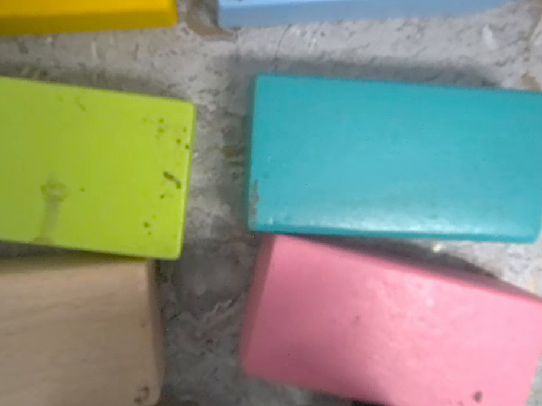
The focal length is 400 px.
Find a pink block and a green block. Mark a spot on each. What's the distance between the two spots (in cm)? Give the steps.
Pink block: pixel (368, 327), depth ≈ 8.3 cm
Green block: pixel (2, 158), depth ≈ 7.6 cm
Offset in the image plane ≈ 8.0 cm
Depth offset = 8.3 − 7.6 = 0.7 cm
Total distance = √(offset in the image plane² + depth offset²) = √(8.0² + 0.7²) = 8.0 cm
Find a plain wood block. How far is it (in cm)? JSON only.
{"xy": [2, 340], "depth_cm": 8.1}
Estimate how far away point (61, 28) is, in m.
0.082
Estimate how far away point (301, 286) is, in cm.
8.2
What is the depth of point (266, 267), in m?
0.082
